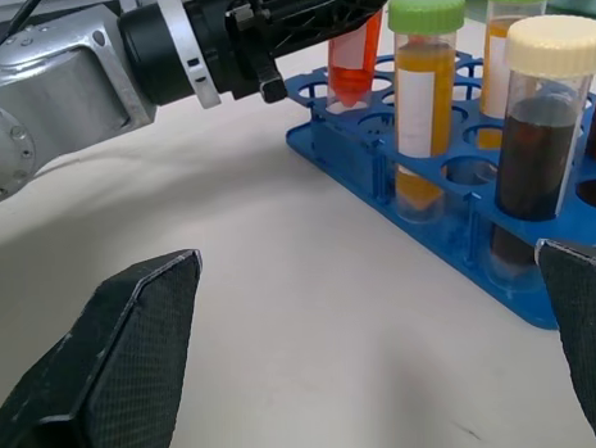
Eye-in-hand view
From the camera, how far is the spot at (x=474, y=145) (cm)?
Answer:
28.1 centimetres
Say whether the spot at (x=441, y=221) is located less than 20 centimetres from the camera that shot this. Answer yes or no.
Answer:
no
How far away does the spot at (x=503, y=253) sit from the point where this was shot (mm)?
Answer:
226 millimetres
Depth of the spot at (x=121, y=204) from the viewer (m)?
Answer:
0.332 metres
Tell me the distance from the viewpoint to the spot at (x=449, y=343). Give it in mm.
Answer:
207 millimetres
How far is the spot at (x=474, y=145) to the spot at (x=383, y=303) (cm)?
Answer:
11.2 centimetres
